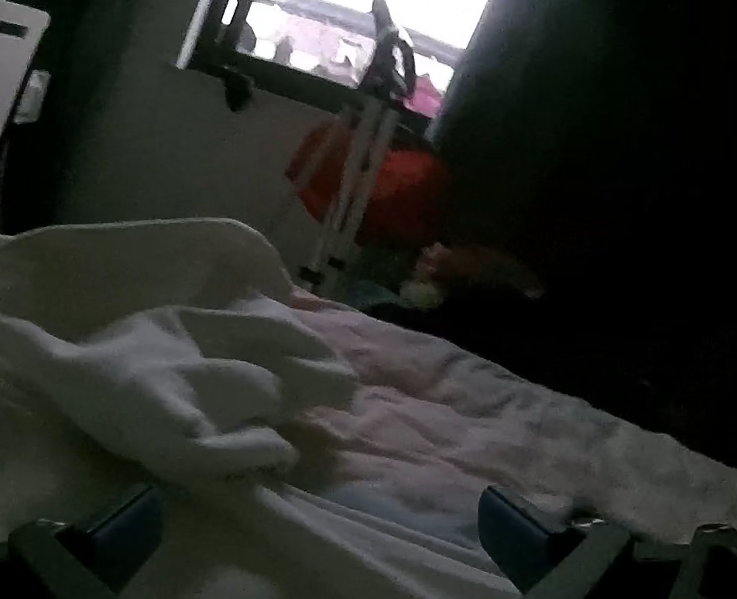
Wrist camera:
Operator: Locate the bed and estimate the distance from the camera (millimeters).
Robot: x=512, y=426, 593 millimetres
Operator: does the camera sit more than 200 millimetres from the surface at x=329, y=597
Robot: yes
